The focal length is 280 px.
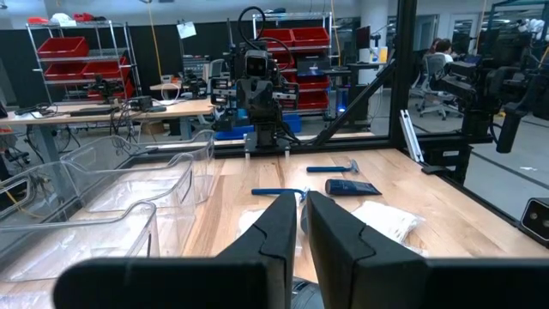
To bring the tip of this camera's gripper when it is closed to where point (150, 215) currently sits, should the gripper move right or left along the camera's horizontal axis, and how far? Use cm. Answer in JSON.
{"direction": "left", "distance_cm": 13.4}

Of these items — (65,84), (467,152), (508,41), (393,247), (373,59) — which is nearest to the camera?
(393,247)

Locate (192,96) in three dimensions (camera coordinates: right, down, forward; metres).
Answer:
(-0.793, -0.569, 2.616)

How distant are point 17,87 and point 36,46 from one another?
0.725 m

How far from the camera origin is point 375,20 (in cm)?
451.4

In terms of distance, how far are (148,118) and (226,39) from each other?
309.5 cm

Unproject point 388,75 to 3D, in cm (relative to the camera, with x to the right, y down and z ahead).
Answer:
(28.8, -21.1, 71.3)

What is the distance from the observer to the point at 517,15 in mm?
4582

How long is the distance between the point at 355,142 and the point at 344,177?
0.212 m

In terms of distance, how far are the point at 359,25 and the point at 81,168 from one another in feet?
16.173

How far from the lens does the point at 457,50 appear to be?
488.2cm

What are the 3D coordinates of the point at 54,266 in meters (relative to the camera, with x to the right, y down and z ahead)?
(-0.297, 0.146, 0.367)

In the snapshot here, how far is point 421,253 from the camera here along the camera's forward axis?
36.0 cm

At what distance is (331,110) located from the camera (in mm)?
4322

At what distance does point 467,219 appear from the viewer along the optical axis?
0.430 metres

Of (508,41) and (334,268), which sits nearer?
(334,268)

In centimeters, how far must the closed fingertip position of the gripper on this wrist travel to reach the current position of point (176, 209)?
31.3

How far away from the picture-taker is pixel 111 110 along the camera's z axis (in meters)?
2.020

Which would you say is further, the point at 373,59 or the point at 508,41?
the point at 373,59

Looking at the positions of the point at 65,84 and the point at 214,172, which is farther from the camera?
the point at 65,84

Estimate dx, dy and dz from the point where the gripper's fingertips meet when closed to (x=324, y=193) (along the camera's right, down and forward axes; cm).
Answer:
(8.2, 5.1, 42.6)

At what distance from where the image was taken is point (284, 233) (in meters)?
0.070

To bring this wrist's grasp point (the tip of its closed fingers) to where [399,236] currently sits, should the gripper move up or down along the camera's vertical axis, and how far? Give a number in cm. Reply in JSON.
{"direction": "down", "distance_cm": 8.8}

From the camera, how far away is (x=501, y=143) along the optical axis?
0.688 metres

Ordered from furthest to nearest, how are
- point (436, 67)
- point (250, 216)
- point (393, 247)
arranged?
point (436, 67), point (250, 216), point (393, 247)

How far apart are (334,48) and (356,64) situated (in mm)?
840

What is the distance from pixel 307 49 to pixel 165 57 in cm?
230.2
